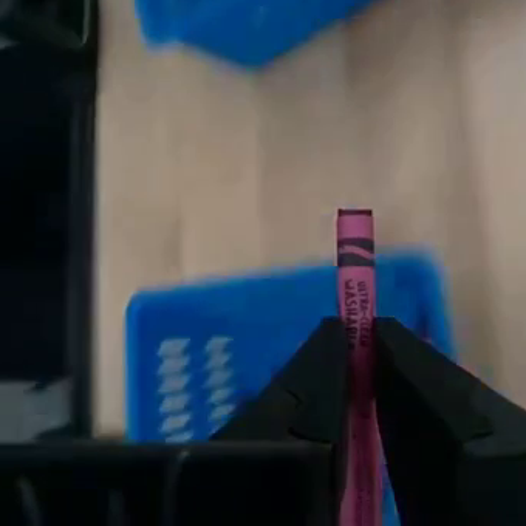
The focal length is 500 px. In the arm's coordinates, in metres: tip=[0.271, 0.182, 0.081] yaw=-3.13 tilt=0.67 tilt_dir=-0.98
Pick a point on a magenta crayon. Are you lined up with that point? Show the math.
Magenta crayon: pixel (353, 271)
Spot straight below the gripper: (439, 340)
Gap right in the image ≈ 0.002 m
Gap up in the image ≈ 0.012 m
Image right, in the arm's axes = (cos(yaw), sin(yaw)) = (cos(-3.13), sin(-3.13)) = (-1.000, -0.012)
Image up, in the arm's axes = (-sin(yaw), cos(yaw)) = (0.012, -1.000)
Move = gap right · image right + gap up · image up = 0.002 · (-1.000, -0.012) + 0.012 · (0.012, -1.000) = (-0.002, -0.012) m
Target = tip + move = (0.271, 0.182) + (-0.002, -0.012) = (0.269, 0.170) m
Distance to move = √((-0.002)² + (-0.012)²) = 0.012 m
Lined up (within 0.02 m)? 0.012 < 0.02, so yes
